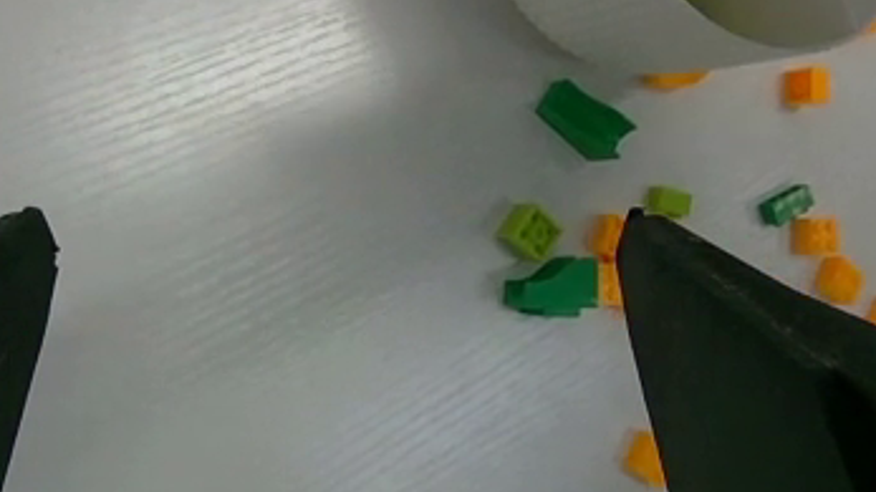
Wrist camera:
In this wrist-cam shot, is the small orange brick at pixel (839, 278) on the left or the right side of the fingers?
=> right
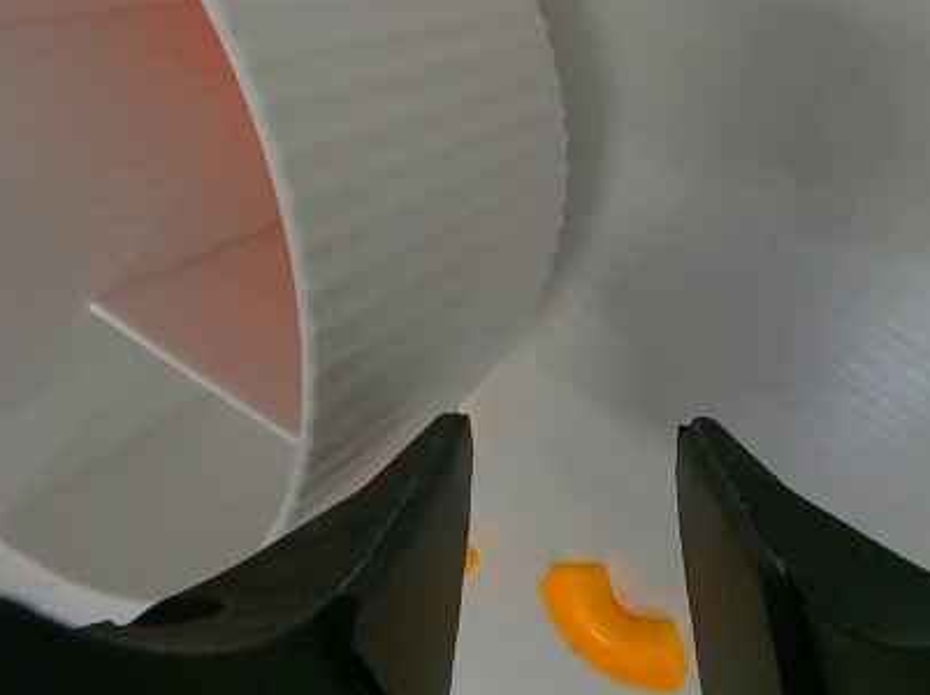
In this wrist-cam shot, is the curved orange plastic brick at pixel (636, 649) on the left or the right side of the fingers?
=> right
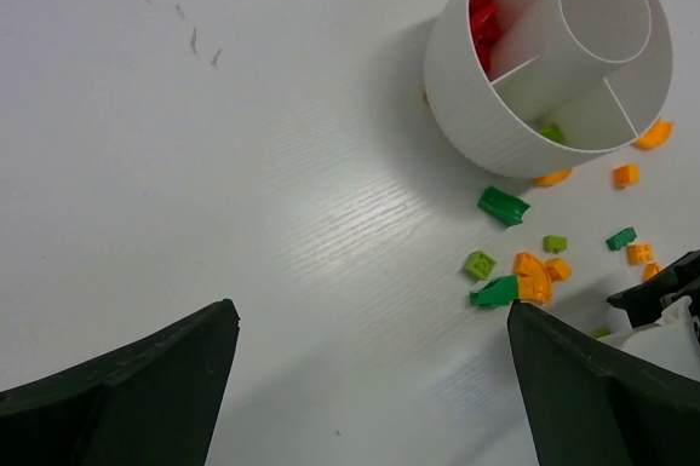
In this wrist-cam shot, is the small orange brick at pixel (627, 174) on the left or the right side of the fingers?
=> right
